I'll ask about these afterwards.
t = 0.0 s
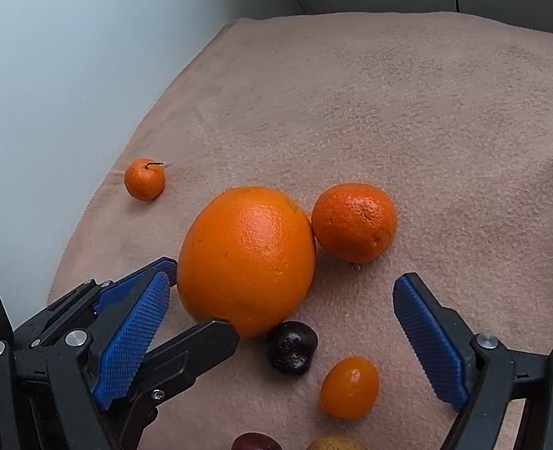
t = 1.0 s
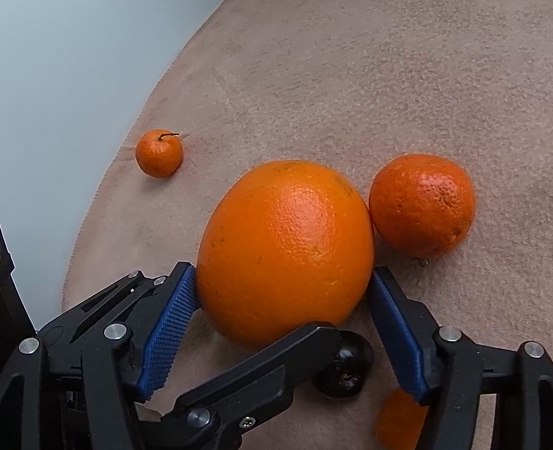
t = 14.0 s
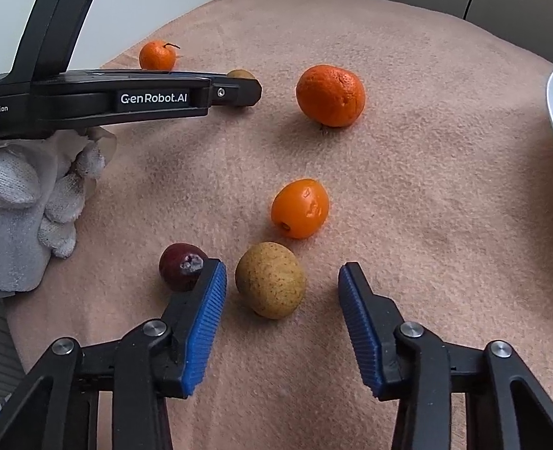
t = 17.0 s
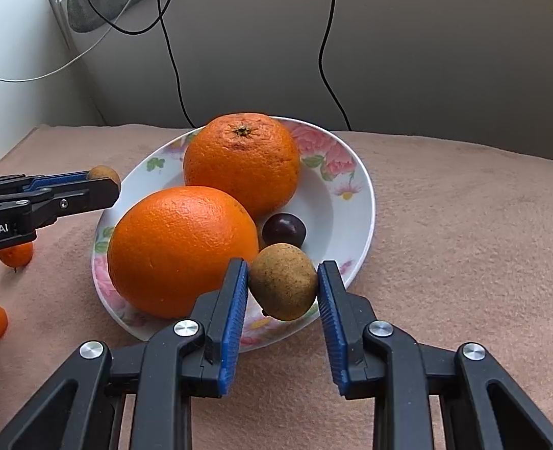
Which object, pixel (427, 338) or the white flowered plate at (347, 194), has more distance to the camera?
That would be the white flowered plate at (347, 194).

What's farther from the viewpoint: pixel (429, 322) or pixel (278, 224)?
Pixel (278, 224) is further away.

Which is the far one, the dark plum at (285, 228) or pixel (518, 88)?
It's pixel (518, 88).

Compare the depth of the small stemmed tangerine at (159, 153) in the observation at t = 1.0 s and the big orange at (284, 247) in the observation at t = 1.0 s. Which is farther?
I think the small stemmed tangerine.

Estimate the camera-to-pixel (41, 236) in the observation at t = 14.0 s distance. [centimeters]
14.3 cm, roughly.

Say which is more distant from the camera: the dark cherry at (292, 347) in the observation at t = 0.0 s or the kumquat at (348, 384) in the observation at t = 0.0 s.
The dark cherry is more distant.

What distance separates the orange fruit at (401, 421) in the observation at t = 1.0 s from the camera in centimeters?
Depth: 8.4 cm.

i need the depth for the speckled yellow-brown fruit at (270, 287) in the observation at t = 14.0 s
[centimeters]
I'd estimate 11.3 cm.

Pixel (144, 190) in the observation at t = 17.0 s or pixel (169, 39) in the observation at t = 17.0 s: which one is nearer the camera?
Pixel (144, 190) in the observation at t = 17.0 s is nearer the lens.

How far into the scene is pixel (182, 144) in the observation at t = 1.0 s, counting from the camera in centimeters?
Close to 23.3 cm.

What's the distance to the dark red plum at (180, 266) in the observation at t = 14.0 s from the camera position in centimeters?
12.8 cm.

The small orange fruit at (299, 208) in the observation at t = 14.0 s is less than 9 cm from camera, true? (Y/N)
N

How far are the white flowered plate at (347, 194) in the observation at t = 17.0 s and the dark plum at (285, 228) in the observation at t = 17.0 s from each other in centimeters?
Looks like 4.1 cm.

